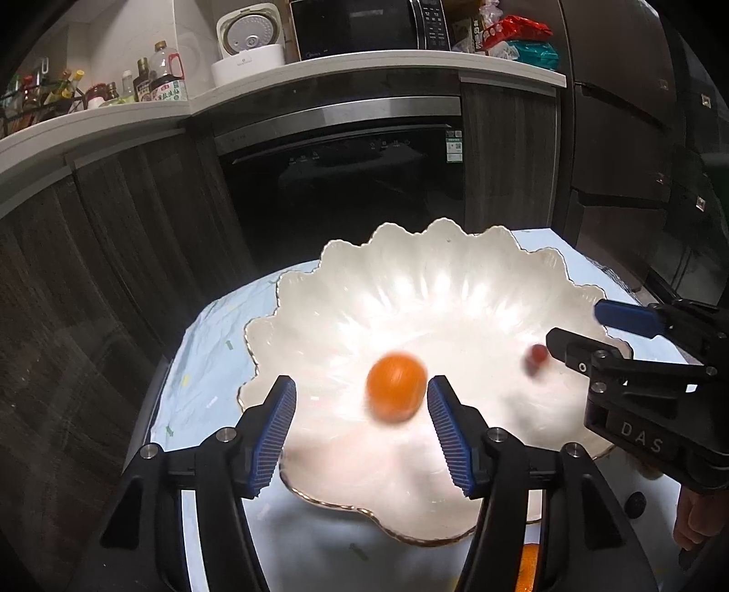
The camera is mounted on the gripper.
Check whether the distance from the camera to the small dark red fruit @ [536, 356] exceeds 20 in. no
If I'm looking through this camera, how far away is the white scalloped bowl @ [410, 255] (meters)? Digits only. 0.291
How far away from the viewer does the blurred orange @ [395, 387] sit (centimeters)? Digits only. 17.7
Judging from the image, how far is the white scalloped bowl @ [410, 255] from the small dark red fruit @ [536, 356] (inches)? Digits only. 6.4
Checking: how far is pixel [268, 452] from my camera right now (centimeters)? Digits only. 7.7
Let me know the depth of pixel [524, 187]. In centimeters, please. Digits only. 65.6
